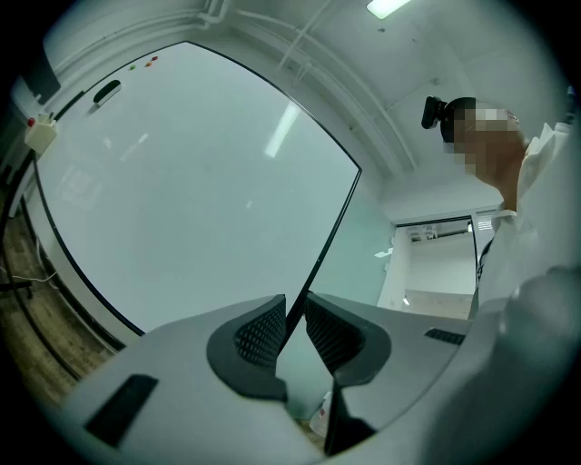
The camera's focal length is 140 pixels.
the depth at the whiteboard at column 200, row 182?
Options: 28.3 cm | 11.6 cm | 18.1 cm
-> 28.3 cm
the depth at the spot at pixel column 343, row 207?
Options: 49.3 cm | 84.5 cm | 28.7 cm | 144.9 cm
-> 49.3 cm
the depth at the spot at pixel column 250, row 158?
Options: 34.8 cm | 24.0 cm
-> 34.8 cm
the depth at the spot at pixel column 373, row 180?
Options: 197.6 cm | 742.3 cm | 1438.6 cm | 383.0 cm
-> 197.6 cm
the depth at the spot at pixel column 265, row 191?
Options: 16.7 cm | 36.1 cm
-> 36.1 cm
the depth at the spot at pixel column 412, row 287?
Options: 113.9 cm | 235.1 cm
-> 235.1 cm
